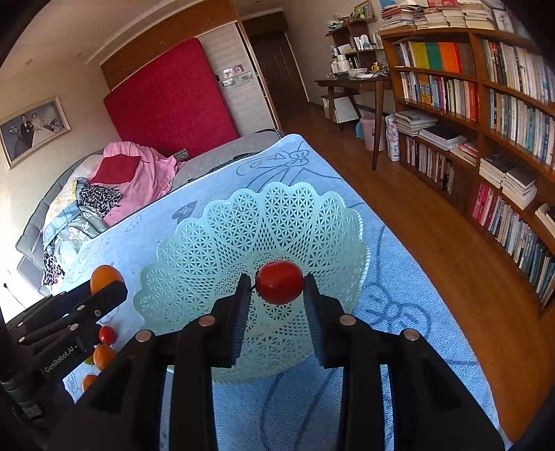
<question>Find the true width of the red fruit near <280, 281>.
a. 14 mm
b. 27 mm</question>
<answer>b</answer>
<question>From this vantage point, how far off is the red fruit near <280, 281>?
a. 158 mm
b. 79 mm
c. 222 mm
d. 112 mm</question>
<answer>d</answer>
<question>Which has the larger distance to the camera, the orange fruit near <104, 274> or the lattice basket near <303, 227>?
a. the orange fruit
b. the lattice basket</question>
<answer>b</answer>
